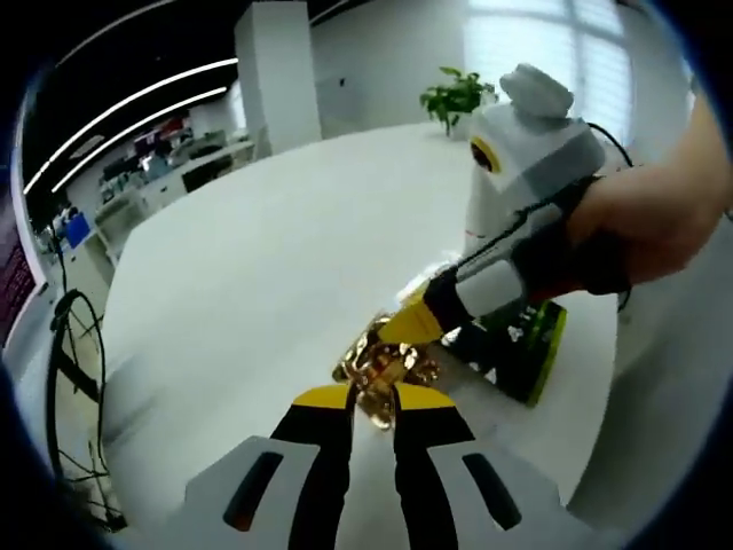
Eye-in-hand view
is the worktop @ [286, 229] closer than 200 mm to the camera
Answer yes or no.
No
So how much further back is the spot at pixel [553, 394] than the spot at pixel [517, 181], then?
31 mm more distance.
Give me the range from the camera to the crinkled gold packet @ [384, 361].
About 160 mm.
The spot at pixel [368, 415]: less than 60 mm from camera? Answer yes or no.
No
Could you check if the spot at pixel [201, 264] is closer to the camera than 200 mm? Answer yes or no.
No
